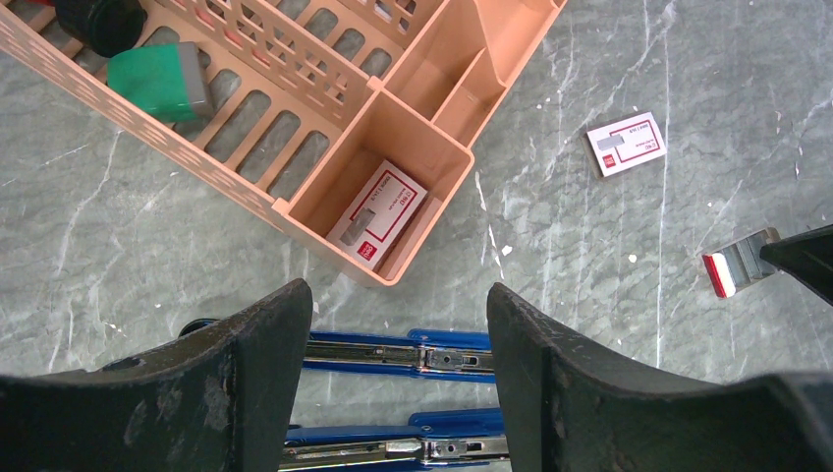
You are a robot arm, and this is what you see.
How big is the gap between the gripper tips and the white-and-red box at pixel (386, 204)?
14.3 cm.
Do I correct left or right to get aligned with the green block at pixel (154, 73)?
Left.
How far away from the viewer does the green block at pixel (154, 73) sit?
25.2 cm.
